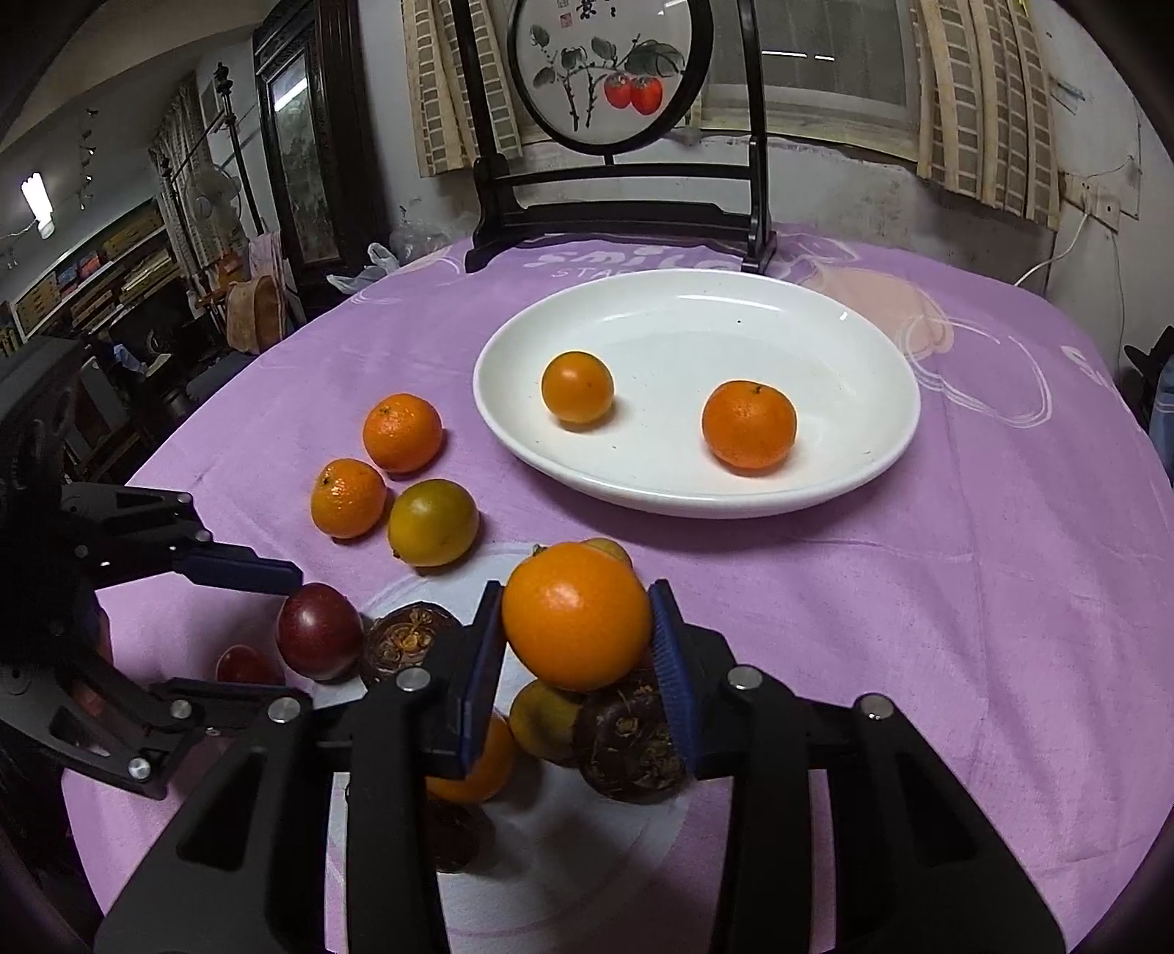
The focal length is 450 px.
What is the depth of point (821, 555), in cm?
17.0
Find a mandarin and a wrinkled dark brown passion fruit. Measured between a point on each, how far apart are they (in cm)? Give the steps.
Mandarin: at (748, 419), depth: about 18.3 cm
Wrinkled dark brown passion fruit: at (625, 756), depth: about 10.6 cm
Difference in the image plane: about 11.7 cm
Depth difference = 18.3 - 10.6 = 7.7 cm
Distance = sqrt(difference in the image plane^2 + depth difference^2) = sqrt(11.7^2 + 7.7^2) = 14.0 cm
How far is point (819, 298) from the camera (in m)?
0.274
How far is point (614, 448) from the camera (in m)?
0.226
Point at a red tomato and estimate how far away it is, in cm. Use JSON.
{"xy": [646, 104], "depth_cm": 33.1}
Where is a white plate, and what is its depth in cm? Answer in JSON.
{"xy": [674, 332], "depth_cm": 30.9}
